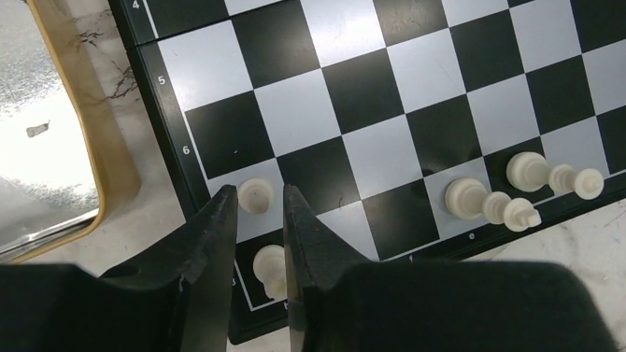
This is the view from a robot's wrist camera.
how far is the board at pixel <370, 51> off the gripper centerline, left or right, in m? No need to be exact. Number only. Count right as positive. 0.05
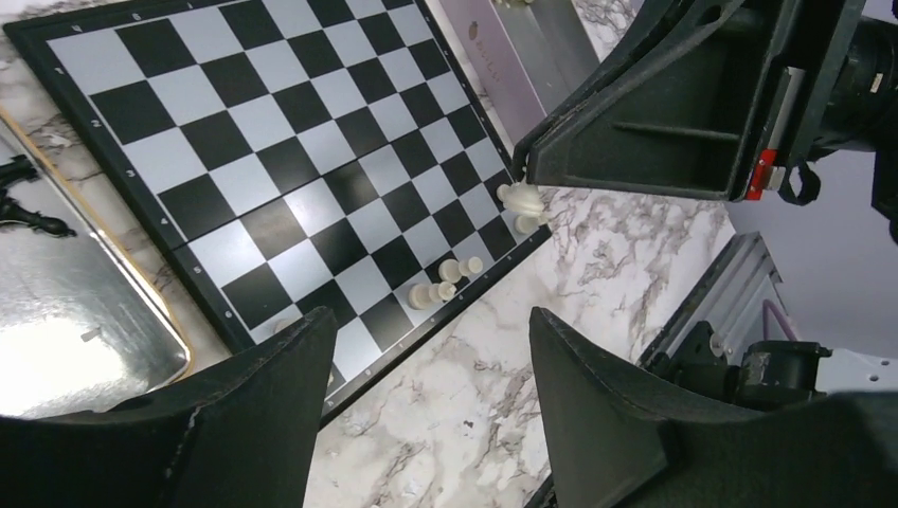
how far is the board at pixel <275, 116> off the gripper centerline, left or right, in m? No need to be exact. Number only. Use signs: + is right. -0.11
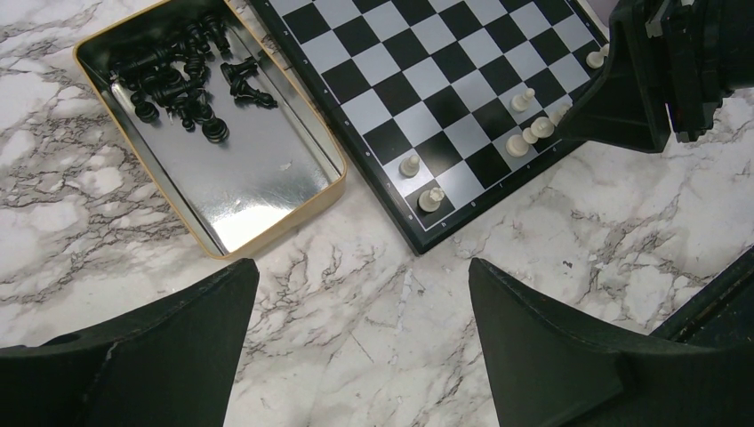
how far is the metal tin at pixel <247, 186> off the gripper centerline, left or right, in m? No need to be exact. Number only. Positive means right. -0.10
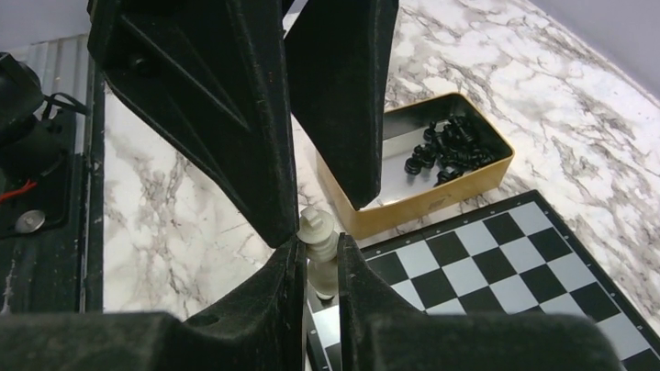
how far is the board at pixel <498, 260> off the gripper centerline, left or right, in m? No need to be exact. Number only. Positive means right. 0.16
